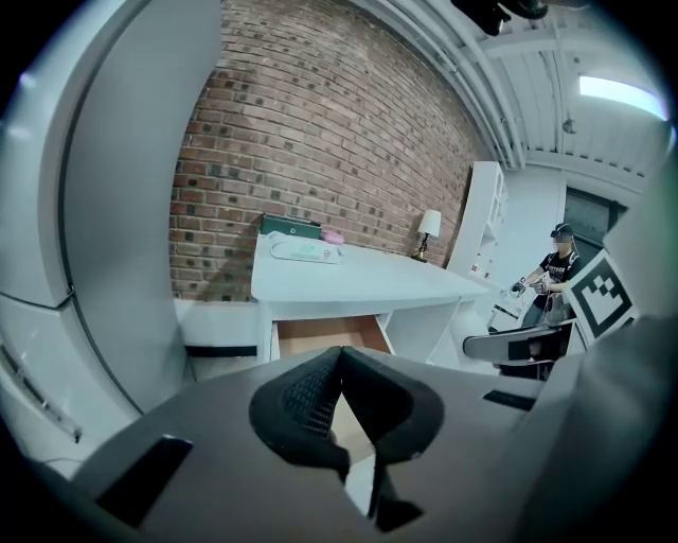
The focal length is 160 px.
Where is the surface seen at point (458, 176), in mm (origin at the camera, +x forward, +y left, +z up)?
(1292, -1219, 957)

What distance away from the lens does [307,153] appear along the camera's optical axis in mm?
676

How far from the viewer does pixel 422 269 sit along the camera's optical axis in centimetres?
78.4

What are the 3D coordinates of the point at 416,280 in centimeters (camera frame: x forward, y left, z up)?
(49.8, -25.4, -3.7)

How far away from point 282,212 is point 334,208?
0.920 ft

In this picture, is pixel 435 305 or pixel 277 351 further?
pixel 435 305

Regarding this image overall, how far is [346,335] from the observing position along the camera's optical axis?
496 millimetres

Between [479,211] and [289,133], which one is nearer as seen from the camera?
[289,133]

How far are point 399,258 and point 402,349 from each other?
601 millimetres

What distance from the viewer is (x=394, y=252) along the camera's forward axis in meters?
1.198

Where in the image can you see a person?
(553, 278)

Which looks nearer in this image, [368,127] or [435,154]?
[368,127]

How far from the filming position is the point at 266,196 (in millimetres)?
670

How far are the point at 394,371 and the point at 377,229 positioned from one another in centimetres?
104.3

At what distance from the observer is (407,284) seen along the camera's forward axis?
0.417m

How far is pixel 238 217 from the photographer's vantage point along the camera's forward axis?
645 millimetres

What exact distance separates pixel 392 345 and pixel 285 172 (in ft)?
3.998

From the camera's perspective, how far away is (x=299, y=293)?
0.225m
